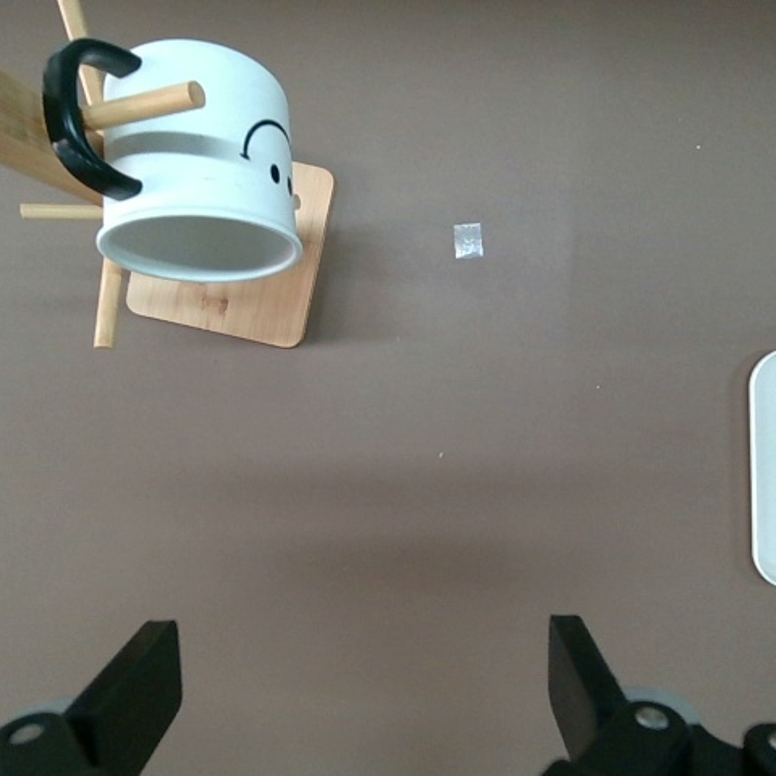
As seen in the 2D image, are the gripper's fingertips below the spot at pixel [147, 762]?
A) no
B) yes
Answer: A
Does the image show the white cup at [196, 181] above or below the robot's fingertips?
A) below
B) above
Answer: B
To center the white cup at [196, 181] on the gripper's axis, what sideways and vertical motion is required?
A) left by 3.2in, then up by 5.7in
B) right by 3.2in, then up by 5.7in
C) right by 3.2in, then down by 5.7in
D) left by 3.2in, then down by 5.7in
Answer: A
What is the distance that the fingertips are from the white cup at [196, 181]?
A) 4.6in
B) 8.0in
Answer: B
